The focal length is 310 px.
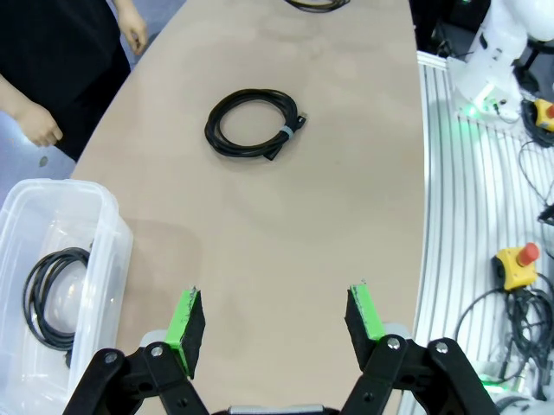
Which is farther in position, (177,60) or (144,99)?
(177,60)

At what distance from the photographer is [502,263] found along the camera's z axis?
50.3cm

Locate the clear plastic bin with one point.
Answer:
[92, 207]

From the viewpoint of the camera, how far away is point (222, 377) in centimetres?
35.5

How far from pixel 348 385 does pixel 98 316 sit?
0.311m

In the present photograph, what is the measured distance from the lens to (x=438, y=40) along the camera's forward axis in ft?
6.196

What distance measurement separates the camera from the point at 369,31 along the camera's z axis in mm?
609

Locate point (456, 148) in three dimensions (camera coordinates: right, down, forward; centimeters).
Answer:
(43.0, -15.4, 65.2)

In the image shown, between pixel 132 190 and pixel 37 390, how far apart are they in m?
0.368

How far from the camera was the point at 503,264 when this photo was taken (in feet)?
1.631

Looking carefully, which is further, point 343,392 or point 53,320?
point 53,320

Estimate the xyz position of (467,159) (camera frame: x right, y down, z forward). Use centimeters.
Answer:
(45.4, -12.6, 64.0)

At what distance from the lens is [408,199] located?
1.455 ft

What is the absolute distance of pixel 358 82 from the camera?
540 millimetres

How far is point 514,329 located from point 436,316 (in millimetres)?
179

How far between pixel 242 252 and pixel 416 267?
0.243 meters

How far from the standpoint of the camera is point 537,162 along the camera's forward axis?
636 millimetres

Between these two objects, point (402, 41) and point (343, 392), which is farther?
point (402, 41)
